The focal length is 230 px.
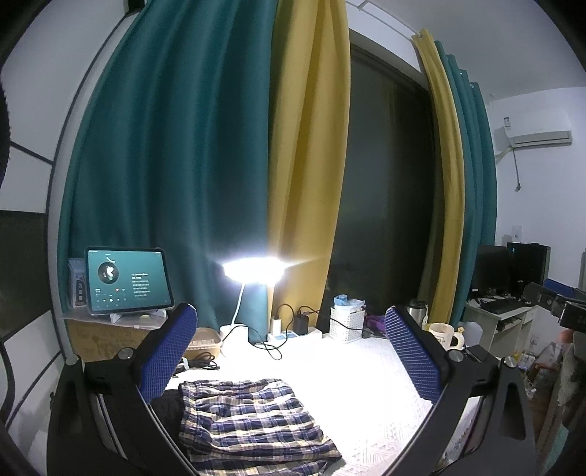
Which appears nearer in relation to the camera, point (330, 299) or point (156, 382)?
point (156, 382)

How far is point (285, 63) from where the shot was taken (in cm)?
54.7

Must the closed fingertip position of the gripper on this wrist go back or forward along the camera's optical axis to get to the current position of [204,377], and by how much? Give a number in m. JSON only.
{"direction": "forward", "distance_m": 0.328}

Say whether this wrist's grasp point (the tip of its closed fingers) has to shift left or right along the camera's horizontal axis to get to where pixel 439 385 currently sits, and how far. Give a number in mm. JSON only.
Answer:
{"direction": "right", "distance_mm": 54}

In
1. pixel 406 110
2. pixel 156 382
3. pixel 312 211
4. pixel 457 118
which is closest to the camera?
pixel 156 382

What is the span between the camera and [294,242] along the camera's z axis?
0.716m

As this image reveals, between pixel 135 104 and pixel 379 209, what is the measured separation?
40.47 inches

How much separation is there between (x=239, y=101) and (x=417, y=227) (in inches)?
38.97

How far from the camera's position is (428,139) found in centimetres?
104.6

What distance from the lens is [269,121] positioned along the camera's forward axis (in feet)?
1.918

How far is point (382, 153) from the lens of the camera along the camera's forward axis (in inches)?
37.17

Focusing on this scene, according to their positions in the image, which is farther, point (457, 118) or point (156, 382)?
point (457, 118)

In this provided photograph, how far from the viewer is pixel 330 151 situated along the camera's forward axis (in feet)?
2.218

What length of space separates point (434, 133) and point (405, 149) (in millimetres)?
219

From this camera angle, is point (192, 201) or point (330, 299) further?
point (330, 299)

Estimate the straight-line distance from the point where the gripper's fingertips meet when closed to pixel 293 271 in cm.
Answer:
60.3

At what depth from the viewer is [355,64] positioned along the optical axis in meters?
0.834

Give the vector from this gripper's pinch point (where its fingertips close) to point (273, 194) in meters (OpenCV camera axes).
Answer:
(-0.046, -0.163, 0.465)

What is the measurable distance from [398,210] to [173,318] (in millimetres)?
1096

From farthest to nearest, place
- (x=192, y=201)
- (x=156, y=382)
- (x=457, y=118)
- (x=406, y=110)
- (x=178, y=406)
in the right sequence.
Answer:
(x=406, y=110) → (x=457, y=118) → (x=192, y=201) → (x=178, y=406) → (x=156, y=382)

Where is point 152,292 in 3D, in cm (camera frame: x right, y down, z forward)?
(-36.2, 13.3, 50.0)

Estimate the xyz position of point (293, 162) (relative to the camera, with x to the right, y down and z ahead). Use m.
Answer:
(0.008, -0.229, 0.620)

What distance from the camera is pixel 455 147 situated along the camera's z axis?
81.2 cm

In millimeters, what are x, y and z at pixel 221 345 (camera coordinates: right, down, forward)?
(-207, 311, 606)

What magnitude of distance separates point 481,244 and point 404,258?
781 millimetres

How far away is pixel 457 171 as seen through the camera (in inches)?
32.26

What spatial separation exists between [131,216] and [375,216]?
0.929 m
